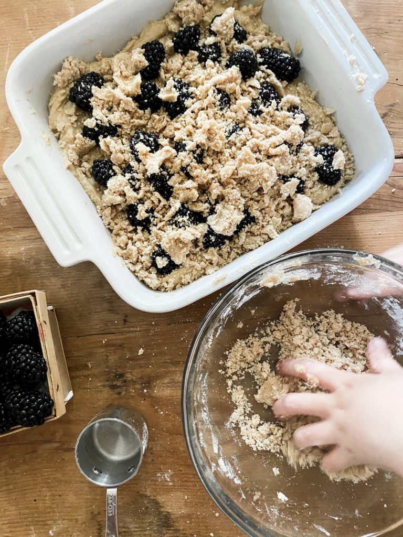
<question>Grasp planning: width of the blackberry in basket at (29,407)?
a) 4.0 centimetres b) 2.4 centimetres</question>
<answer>b</answer>
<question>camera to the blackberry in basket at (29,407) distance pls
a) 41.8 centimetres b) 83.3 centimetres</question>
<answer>a</answer>
